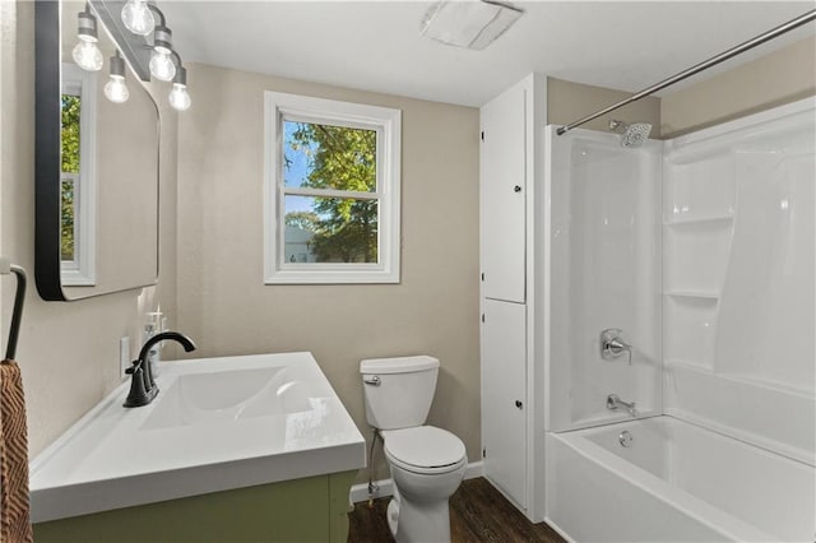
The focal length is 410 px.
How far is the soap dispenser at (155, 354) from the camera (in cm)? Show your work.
Opposite edges: (162, 312), (153, 376)
Actual size ≈ 24.0 cm
Size in pixels = √((162 - 153)² + (376 - 312)²) = 65 px
Distance = focal length · actual size / size in pixels = 410 · 24.0 / 65 = 151.4 cm
